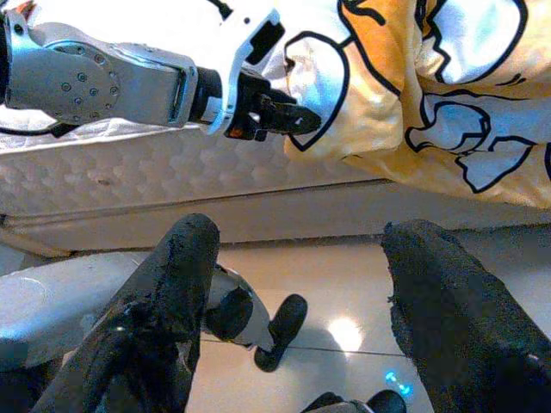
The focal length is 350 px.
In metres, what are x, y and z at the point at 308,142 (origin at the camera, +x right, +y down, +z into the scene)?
(0.032, -0.061, 0.347)

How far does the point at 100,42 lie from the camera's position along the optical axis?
0.754ft

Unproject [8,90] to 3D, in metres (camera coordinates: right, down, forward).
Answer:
(-0.159, -0.067, 0.206)

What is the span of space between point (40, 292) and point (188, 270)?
287 millimetres

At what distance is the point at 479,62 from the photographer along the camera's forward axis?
0.309 metres

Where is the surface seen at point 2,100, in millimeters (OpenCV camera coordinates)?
(-166, -63, 211)

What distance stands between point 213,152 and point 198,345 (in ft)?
1.619

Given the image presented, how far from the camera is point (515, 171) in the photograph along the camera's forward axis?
44.7 cm

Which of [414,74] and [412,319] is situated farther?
[414,74]

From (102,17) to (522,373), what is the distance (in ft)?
2.120

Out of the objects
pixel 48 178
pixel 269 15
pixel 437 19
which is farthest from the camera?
pixel 48 178

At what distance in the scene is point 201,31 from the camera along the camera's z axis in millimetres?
433

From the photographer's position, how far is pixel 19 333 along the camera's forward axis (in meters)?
0.262

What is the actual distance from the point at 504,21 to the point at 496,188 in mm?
232

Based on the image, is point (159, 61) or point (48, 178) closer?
point (159, 61)

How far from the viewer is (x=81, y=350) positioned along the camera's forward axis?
5.8 centimetres

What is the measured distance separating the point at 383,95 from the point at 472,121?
14.5 centimetres

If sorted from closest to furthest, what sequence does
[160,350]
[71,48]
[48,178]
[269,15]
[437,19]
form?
[160,350], [71,48], [269,15], [437,19], [48,178]

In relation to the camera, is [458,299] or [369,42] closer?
[458,299]

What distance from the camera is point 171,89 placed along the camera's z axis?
0.258 metres

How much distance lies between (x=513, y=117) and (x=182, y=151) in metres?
0.445

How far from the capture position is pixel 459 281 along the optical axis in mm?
69

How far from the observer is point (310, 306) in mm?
802
